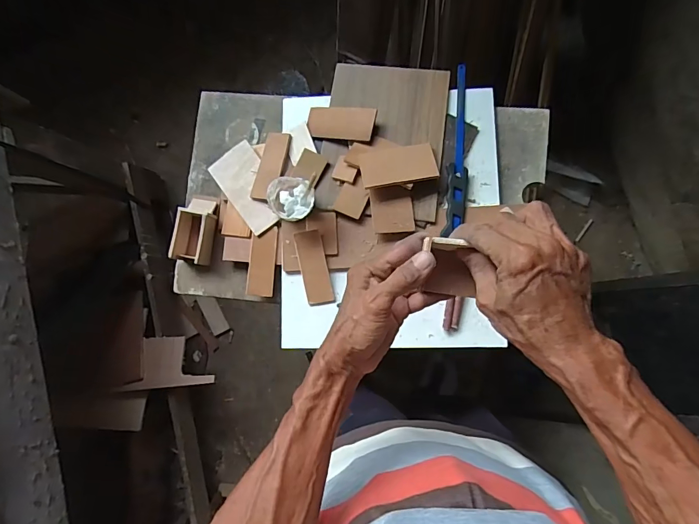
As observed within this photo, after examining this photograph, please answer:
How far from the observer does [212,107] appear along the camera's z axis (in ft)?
2.290

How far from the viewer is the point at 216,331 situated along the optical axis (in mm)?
1244

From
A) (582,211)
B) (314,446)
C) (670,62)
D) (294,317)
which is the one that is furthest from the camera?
(582,211)

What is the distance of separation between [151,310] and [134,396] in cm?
22.0

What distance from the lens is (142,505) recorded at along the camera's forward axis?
3.692 ft

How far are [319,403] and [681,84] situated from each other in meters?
0.958

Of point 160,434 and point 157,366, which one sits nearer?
point 157,366

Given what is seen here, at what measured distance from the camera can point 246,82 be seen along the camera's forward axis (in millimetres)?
1292

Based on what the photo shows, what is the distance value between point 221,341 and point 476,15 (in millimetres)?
1072

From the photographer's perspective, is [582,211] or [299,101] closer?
[299,101]

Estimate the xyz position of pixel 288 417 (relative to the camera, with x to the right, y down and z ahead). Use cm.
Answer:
(-5.0, 12.7, 34.0)

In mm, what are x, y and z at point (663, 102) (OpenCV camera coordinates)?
(663, -337, 875)

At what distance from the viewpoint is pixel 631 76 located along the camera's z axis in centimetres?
92.8

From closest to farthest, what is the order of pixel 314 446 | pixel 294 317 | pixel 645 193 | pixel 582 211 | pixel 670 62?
pixel 314 446 → pixel 294 317 → pixel 670 62 → pixel 645 193 → pixel 582 211

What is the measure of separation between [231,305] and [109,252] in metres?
0.383

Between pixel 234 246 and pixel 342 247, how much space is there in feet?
0.579

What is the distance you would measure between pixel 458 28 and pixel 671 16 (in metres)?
0.398

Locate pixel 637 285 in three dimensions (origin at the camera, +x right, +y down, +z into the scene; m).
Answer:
(0.500, 0.041, 0.721)

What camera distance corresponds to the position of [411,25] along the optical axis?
110.3 cm

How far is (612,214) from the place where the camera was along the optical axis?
3.622 ft

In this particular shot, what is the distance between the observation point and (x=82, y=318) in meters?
1.143

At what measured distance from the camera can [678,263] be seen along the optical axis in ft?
3.192

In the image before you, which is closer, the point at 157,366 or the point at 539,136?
the point at 539,136
